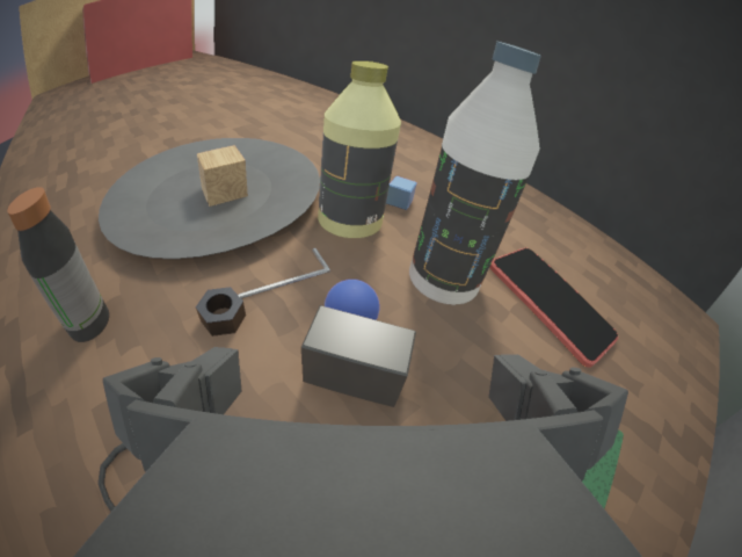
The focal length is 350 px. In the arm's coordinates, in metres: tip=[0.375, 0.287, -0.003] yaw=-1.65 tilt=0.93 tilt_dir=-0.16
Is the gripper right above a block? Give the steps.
Block: pixel (357, 356)
Spot straight below the gripper: (349, 443)
Offset right in the picture ≈ -0.001 m
Offset up in the picture ≈ 0.036 m
Picture right, in the arm's axes = (cos(yaw), sin(yaw)) = (cos(-1.65), sin(-1.65)) = (-0.079, -0.997)
Picture up, in the arm's axes = (-sin(yaw), cos(yaw)) = (0.997, -0.079)
Move = offset right × picture right + offset up × picture up = -0.001 × (-0.079, -0.997) + 0.036 × (0.997, -0.079) = (0.036, -0.002) m
Goal = tip + move = (0.375, 0.287) + (0.036, -0.002) = (0.411, 0.285) m
Distance to move = √(0.036² + (-0.002)²) = 0.036 m
Lined up (within 0.02 m)? 0.036 ≥ 0.02, so no
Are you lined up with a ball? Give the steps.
Ball: pixel (354, 298)
Spot straight below the gripper: (349, 443)
Offset right in the picture ≈ -0.005 m
Offset up in the picture ≈ 0.086 m
Picture right, in the arm's axes = (cos(yaw), sin(yaw)) = (cos(-1.65), sin(-1.65)) = (-0.079, -0.997)
Picture up, in the arm's axes = (-sin(yaw), cos(yaw)) = (0.997, -0.079)
Move = offset right × picture right + offset up × picture up = -0.005 × (-0.079, -0.997) + 0.086 × (0.997, -0.079) = (0.086, -0.002) m
Goal = tip + move = (0.375, 0.287) + (0.086, -0.002) = (0.461, 0.285) m
Distance to move = √(0.086² + (-0.002)²) = 0.086 m
Lined up (within 0.02 m)? 0.086 ≥ 0.02, so no
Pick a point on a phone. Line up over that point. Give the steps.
Phone: pixel (557, 304)
Spot straight below the gripper: (349, 443)
Offset right in the picture ≈ 0.187 m
Offset up in the picture ≈ 0.128 m
Picture right, in the arm's axes = (cos(yaw), sin(yaw)) = (cos(-1.65), sin(-1.65)) = (-0.079, -0.997)
Picture up, in the arm's axes = (-sin(yaw), cos(yaw)) = (0.997, -0.079)
Move = offset right × picture right + offset up × picture up = 0.187 × (-0.079, -0.997) + 0.128 × (0.997, -0.079) = (0.113, -0.197) m
Goal = tip + move = (0.375, 0.287) + (0.113, -0.197) = (0.488, 0.090) m
Distance to move = √(0.113² + (-0.197)²) = 0.227 m
Lined up to begin with (within 0.02 m)? 0.227 ≥ 0.02, so no
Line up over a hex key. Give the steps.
Hex key: pixel (291, 280)
Spot straight below the gripper: (349, 443)
Offset right in the picture ≈ -0.056 m
Offset up in the picture ≈ 0.131 m
Picture right, in the arm's axes = (cos(yaw), sin(yaw)) = (cos(-1.65), sin(-1.65)) = (-0.079, -0.997)
Picture up, in the arm's axes = (-sin(yaw), cos(yaw)) = (0.997, -0.079)
Move = offset right × picture right + offset up × picture up = -0.056 × (-0.079, -0.997) + 0.131 × (0.997, -0.079) = (0.135, 0.045) m
Goal = tip + move = (0.375, 0.287) + (0.135, 0.045) = (0.510, 0.332) m
Distance to move = √(0.135² + 0.045²) = 0.142 m
Lined up to begin with (within 0.02 m)? 0.142 ≥ 0.02, so no
